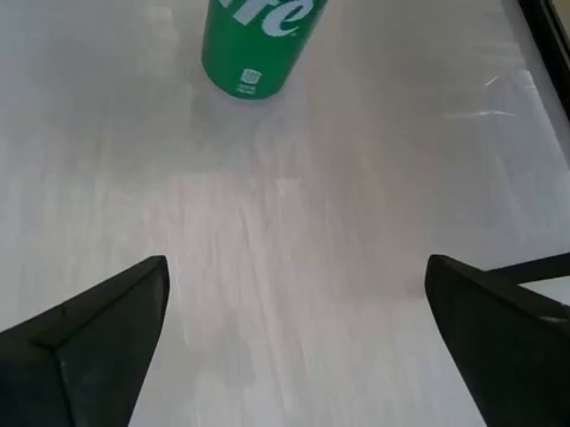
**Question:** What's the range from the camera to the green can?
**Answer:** 21.4 cm.

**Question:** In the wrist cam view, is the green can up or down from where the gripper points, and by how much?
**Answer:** 7.5 cm up.

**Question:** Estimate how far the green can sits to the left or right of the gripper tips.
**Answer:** 1.5 cm left.

